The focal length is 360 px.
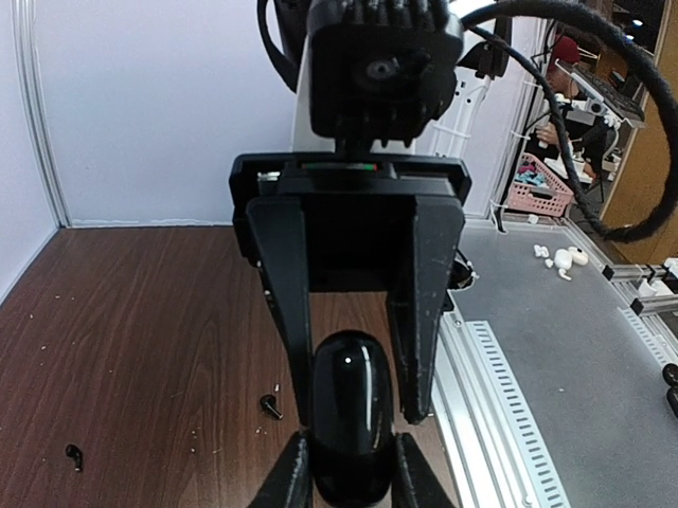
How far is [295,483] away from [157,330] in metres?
0.46

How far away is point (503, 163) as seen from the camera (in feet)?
2.33

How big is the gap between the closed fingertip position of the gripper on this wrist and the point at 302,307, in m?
0.05

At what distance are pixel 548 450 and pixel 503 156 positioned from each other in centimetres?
58.8

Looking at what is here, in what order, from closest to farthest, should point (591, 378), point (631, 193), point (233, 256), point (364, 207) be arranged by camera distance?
point (364, 207) < point (591, 378) < point (233, 256) < point (631, 193)

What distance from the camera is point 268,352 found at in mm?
440

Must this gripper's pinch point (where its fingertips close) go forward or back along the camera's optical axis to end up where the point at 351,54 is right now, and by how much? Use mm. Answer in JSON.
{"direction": "back", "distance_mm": 21}

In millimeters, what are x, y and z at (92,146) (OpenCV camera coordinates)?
(-527, -244, 579)

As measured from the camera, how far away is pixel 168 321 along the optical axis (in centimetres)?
46.1

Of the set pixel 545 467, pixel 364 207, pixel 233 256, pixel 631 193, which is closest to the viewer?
pixel 364 207

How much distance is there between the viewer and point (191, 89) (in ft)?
1.82

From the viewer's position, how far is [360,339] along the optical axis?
3.64 inches

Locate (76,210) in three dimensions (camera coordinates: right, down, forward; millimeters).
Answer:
(-626, -127, 654)

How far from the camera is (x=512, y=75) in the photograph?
58.9 cm

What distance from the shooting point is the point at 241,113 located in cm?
59.6

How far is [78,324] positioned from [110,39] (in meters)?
0.51

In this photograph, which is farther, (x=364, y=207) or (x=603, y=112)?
(x=603, y=112)

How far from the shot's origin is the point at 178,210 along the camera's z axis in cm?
69.4

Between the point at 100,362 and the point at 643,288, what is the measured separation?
1035mm

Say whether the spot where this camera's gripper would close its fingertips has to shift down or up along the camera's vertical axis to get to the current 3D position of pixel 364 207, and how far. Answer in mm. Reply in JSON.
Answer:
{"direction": "up", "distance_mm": 75}

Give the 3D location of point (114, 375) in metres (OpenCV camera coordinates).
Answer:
(-0.297, 0.140, 0.374)

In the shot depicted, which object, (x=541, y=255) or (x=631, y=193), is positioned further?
(x=631, y=193)

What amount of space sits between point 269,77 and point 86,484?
65.6 cm

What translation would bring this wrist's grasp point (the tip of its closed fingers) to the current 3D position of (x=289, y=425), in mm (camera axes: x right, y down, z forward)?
(-65, 125, 270)

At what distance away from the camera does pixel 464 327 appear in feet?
1.66

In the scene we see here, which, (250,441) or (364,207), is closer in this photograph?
(364,207)

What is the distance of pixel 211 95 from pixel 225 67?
5.9cm
